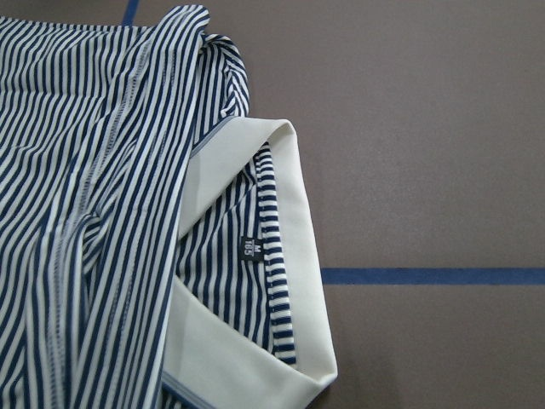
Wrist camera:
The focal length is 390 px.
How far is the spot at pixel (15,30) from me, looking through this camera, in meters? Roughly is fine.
about 0.33 m
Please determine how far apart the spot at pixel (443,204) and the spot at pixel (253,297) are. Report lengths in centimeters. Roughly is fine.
about 13 cm
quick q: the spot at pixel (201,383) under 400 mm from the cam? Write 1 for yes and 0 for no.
1
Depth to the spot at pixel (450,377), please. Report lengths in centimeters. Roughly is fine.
about 20 cm
